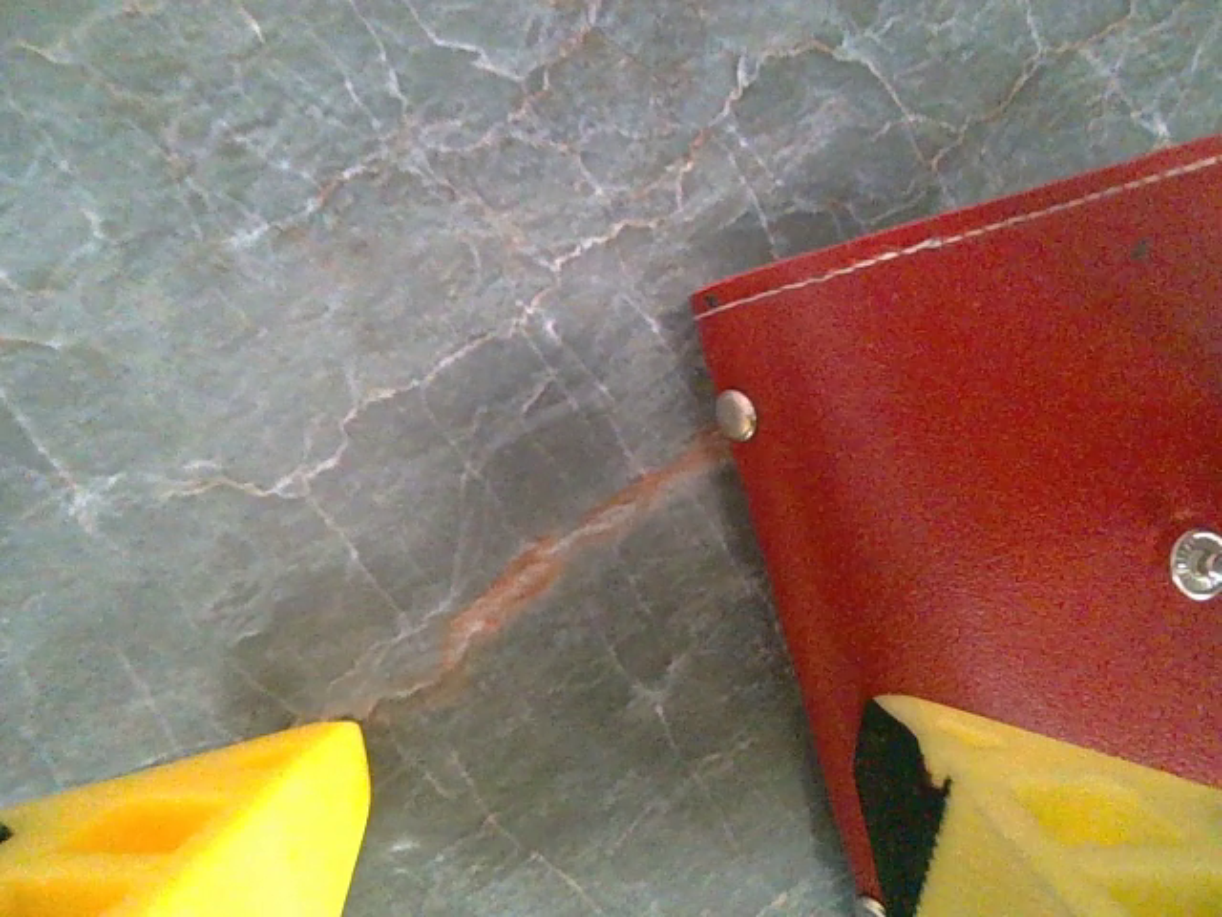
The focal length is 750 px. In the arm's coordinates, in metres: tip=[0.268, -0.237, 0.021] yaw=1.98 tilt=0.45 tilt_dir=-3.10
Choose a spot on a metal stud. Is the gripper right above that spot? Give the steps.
Metal stud: pixel (1198, 562)
Going straight down, the gripper lands at: (597, 705)
Offset right in the image: about 0.075 m
Offset up in the image: about 0.020 m
Image right, in the arm's axes = (cos(yaw), sin(yaw)) = (cos(1.98), sin(1.98)) = (-0.398, 0.917)
Image up, in the arm's axes = (-sin(yaw), cos(yaw)) = (-0.917, -0.398)
Move = offset right * image right + offset up * image up = 0.075 * (-0.398, 0.917) + 0.020 * (-0.917, -0.398) = (-0.048, 0.061) m
New position = tip + move = (0.268, -0.237) + (-0.048, 0.061) = (0.220, -0.176) m
Length of the move = sqrt((-0.048)^2 + 0.061^2) = 0.078 m
Lined up (within 0.02 m)? 0.078 >= 0.02, so no
